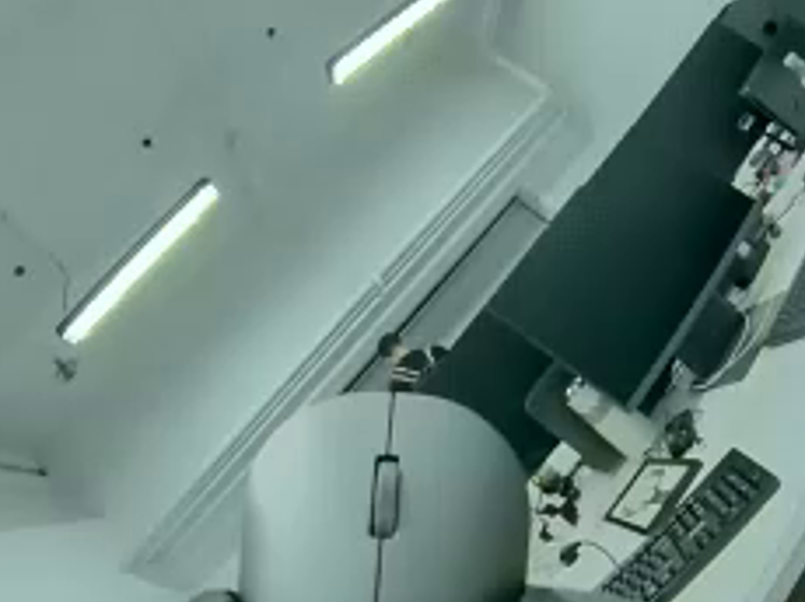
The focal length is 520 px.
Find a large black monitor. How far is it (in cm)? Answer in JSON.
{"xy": [607, 292], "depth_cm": 92.3}
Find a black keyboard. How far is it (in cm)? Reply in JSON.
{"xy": [740, 484], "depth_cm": 59.8}
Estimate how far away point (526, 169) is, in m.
4.487
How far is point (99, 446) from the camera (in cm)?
360.4
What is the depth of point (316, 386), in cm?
380.2
